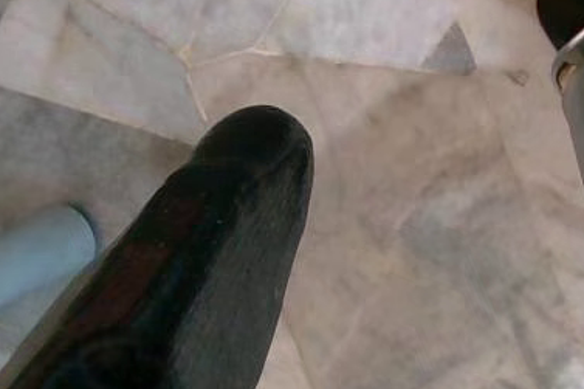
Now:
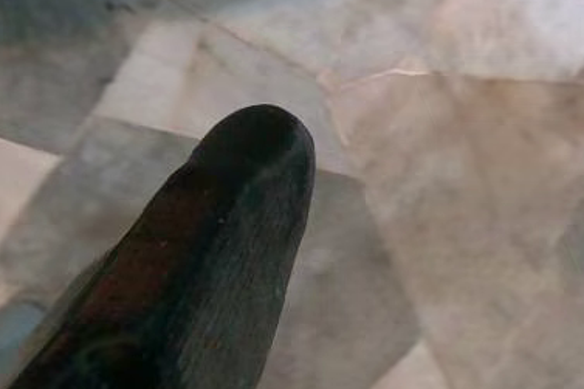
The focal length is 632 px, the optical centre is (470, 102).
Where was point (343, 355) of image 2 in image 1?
hidden
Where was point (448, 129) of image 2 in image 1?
[301, 110]
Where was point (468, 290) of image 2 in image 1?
[319, 266]
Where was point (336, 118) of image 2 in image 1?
[196, 93]
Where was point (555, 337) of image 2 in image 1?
[399, 316]
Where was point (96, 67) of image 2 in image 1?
out of view
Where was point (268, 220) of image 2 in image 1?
on the gripper
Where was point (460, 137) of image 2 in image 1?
[312, 118]
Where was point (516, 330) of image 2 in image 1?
[363, 308]
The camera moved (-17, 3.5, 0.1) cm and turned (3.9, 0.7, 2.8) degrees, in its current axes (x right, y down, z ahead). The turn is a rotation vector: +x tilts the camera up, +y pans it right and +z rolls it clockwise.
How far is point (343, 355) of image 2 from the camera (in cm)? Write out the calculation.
In image 1: hidden, so can't triangulate
Depth ≈ 74.5 cm
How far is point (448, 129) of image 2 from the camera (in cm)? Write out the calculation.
In image 1: (301, 110)
Lens distortion: small
Without the rotation = (301, 110) rotated by (-3.9, -0.7, -2.8) degrees = (294, 162)
Shift in x = 294 - 448 = -154 px
Pixels from centre = 294 - 470 = -176 px
Depth = (focal length · move right - pixels from centre · move ahead) / shift = (632 · (-17) - (-176) · 0.1) / (-154) = (-10744 - (-17.6)) / (-154) = -10726.4 / (-154) = 69.7 cm
